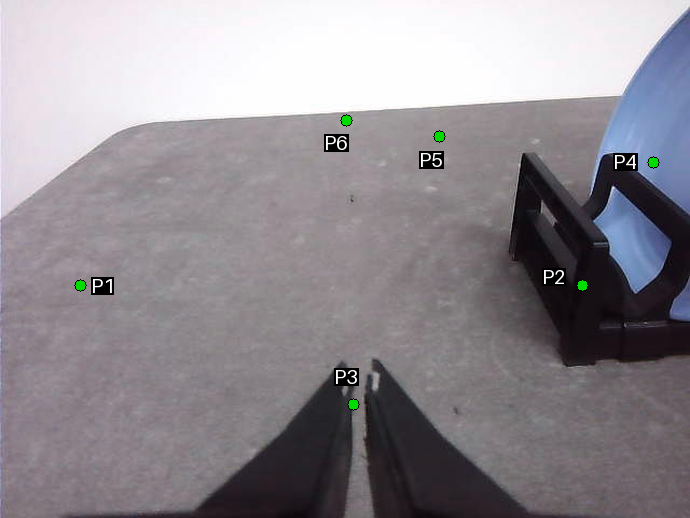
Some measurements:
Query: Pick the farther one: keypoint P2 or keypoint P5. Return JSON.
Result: {"result": "keypoint P5"}
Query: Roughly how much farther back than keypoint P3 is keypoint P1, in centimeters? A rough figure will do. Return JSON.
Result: {"result_cm": 27}
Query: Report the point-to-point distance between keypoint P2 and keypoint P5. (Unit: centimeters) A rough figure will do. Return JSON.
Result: {"result_cm": 38}
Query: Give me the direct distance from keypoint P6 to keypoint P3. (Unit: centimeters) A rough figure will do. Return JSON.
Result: {"result_cm": 61}
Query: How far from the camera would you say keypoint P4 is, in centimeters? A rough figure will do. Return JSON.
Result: {"result_cm": 34}
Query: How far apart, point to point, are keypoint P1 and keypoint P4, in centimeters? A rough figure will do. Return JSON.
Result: {"result_cm": 43}
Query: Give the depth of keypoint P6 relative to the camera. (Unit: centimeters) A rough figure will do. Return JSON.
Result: {"result_cm": 68}
